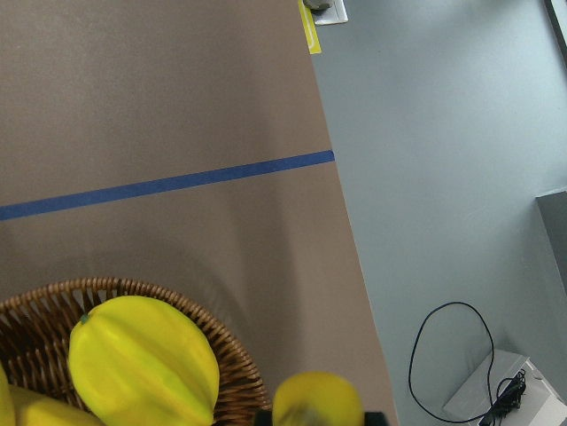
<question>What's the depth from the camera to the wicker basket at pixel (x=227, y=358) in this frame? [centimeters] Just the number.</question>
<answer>28.3</answer>
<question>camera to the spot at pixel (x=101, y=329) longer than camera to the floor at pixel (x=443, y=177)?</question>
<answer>No</answer>
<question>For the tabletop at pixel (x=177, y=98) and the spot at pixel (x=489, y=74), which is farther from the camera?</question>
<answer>spot at pixel (x=489, y=74)</answer>
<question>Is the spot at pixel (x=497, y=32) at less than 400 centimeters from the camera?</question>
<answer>Yes</answer>
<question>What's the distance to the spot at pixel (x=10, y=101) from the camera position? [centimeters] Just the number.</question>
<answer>29.9</answer>
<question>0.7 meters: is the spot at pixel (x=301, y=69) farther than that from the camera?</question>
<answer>No</answer>
